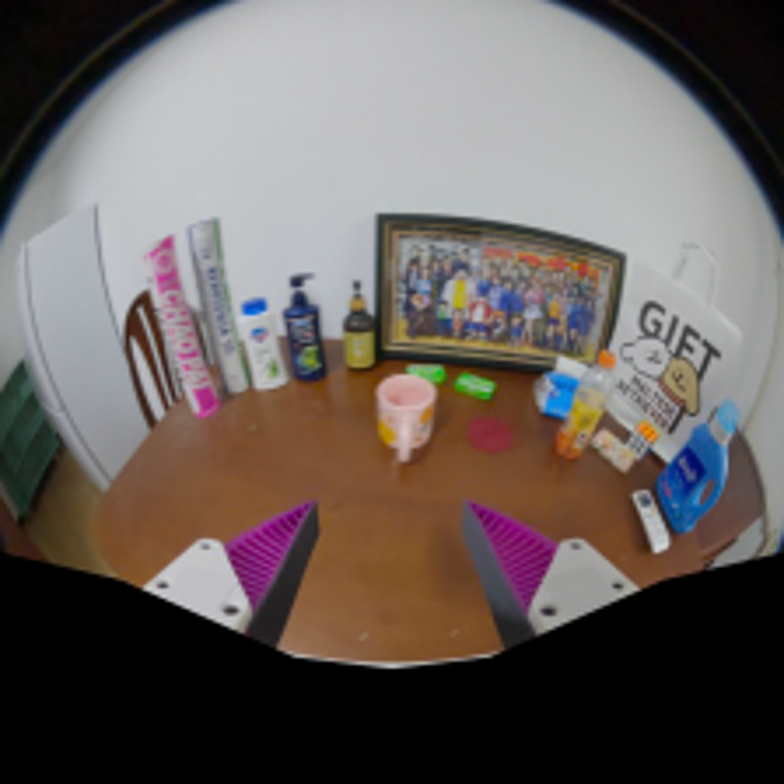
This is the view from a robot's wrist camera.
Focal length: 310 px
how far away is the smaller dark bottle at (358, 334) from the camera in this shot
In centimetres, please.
65.4 cm
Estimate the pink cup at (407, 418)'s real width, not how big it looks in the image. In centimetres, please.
8.6 cm
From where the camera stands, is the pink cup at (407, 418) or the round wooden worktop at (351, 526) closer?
The round wooden worktop
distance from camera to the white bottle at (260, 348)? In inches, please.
23.6 in
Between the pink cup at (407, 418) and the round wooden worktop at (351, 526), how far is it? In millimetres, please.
185 mm
